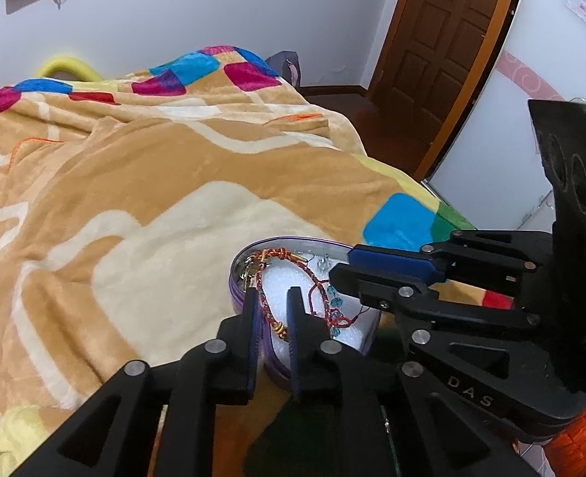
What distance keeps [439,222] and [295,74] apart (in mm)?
1232

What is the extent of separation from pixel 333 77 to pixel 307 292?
6.466ft

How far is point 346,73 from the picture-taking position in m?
1.71

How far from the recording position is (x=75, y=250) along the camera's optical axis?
15.9cm

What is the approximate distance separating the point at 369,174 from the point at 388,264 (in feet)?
0.56

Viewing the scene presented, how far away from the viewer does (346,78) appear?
176.6cm

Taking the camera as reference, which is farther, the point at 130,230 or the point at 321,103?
the point at 321,103

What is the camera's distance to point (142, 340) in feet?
0.46

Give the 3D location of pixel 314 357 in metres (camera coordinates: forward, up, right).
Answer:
(0.077, -0.037, 0.007)

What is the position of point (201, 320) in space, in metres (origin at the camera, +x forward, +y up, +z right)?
(0.162, -0.054, -0.059)

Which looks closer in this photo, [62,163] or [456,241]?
[456,241]

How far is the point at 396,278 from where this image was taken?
120 mm

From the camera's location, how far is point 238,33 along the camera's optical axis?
104.8cm

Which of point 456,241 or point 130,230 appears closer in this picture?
point 456,241

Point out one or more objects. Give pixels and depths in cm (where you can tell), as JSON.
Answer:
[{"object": "red braided bracelet", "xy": [274, 292]}, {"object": "oval purple-rimmed tin", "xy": [235, 291], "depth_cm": 15.7}, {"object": "tan fleece blanket", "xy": [111, 193], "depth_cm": 18.6}, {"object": "dark wooden door", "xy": [446, 29]}]

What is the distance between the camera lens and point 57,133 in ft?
0.90

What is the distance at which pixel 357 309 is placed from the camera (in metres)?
0.16

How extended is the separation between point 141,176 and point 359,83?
2.19 m
